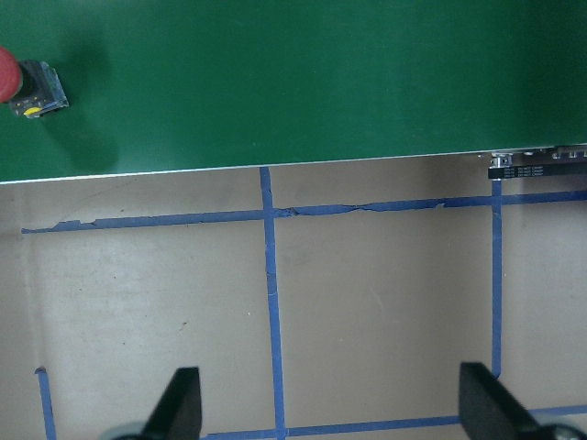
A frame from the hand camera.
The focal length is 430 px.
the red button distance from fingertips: 293 mm
